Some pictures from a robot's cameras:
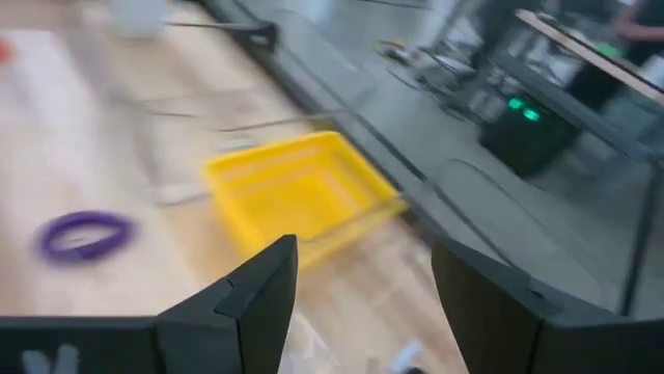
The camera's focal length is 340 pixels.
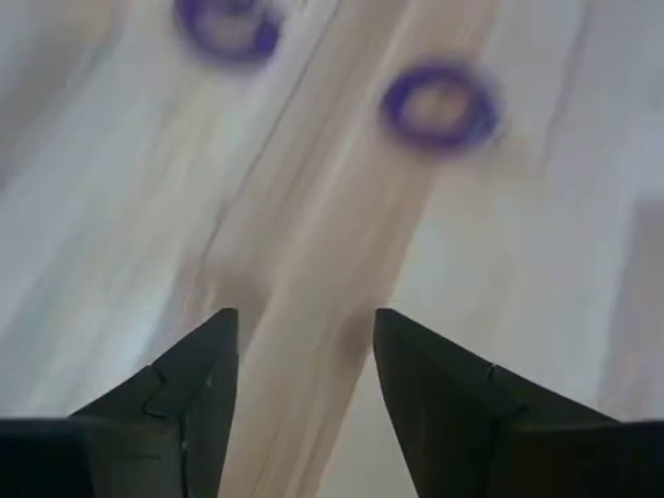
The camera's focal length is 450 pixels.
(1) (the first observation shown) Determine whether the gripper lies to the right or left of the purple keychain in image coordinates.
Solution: right
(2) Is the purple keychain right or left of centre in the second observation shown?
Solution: right
